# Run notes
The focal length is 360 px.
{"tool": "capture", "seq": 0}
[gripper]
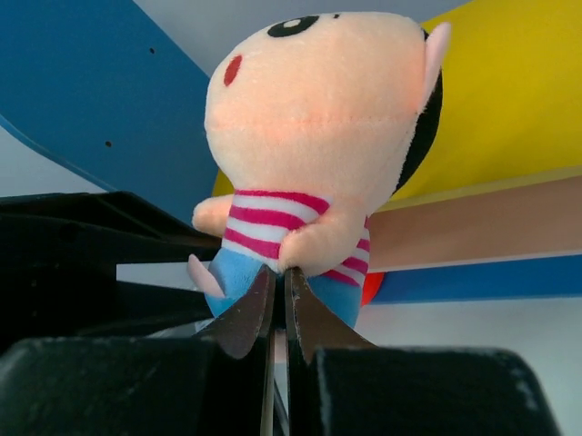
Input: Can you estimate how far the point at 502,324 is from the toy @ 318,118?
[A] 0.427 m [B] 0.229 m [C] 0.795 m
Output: [A] 0.427 m
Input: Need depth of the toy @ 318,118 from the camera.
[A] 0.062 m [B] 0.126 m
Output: [B] 0.126 m
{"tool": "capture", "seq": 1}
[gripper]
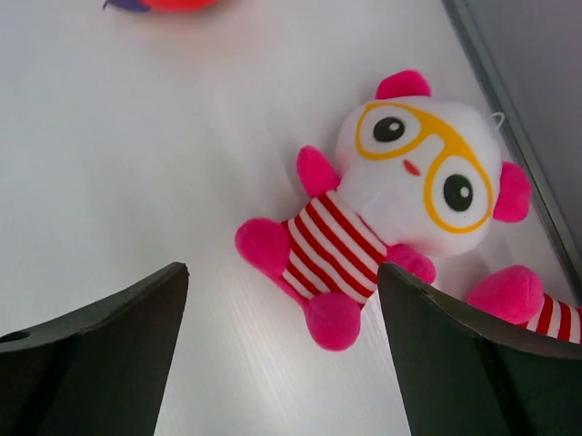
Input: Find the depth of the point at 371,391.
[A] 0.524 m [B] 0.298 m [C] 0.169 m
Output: [B] 0.298 m
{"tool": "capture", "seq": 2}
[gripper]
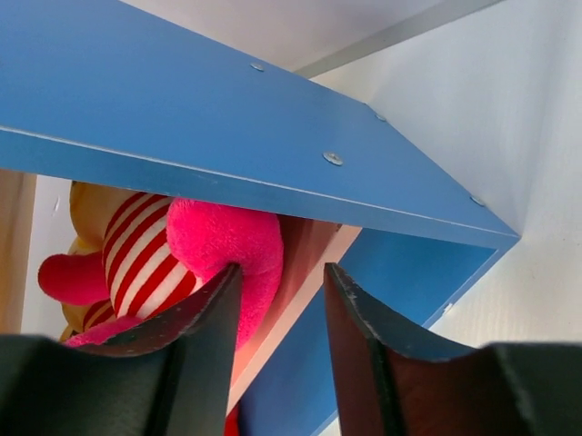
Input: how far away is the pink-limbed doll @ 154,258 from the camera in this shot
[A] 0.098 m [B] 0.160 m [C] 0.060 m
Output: [B] 0.160 m
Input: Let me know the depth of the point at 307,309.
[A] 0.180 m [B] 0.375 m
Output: [B] 0.375 m
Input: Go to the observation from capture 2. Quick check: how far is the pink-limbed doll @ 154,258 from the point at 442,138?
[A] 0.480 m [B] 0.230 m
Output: [B] 0.230 m
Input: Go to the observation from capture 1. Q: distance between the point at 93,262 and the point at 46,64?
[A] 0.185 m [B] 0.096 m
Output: [A] 0.185 m
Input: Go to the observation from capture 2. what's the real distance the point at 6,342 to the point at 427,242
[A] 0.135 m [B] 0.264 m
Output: [B] 0.264 m
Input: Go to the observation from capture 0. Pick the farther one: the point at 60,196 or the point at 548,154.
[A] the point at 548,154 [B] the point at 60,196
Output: [A] the point at 548,154
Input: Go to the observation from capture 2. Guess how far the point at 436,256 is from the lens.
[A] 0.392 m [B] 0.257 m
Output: [B] 0.257 m
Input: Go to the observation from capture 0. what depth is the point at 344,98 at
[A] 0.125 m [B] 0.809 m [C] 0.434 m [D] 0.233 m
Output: [A] 0.125 m
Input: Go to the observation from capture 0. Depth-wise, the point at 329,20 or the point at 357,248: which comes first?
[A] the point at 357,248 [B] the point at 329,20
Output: [B] the point at 329,20
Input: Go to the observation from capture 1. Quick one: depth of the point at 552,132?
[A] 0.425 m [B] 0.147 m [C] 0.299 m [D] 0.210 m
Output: [C] 0.299 m
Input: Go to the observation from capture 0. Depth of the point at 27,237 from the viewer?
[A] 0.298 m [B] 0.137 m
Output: [B] 0.137 m
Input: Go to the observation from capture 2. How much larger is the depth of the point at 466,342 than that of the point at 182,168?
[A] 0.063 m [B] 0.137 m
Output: [B] 0.137 m
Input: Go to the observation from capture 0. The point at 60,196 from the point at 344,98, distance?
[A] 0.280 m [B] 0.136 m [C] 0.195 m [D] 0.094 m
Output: [B] 0.136 m
